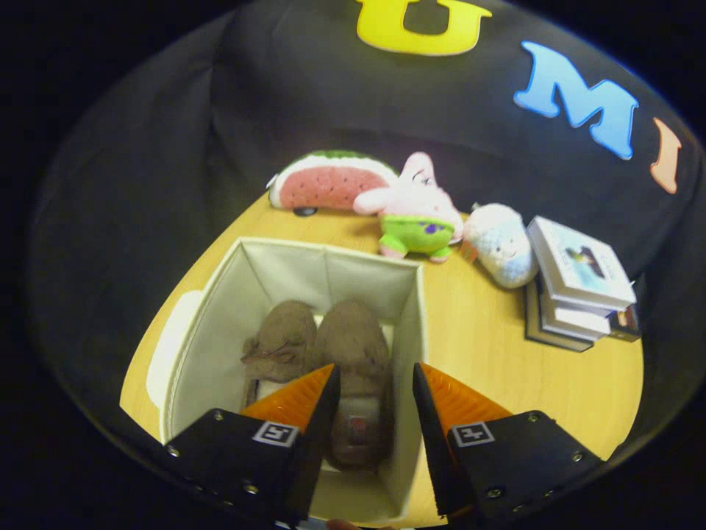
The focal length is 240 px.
Along the camera's viewing axis, the wooden table at 495,345 is 0.325 meters out.
Of the two, the white round plush at 502,246 and pixel 229,372, the one nearest the camera is pixel 229,372.
Judging by eye, the open storage box at 215,324 is 0.207 meters from the camera.
Relative to the camera, the watermelon-slice plush at 328,179 sits at a depth of 0.459 meters.
Seen from the camera, pixel 496,278 lies at a depth of 0.404 meters.
From the camera's viewpoint, the closer of pixel 507,311 and pixel 323,143 is pixel 507,311.
Seen from the camera, of pixel 370,290 and pixel 297,160 the further one is pixel 297,160.
Pixel 500,189 appears at a camera distance of 0.509 meters.
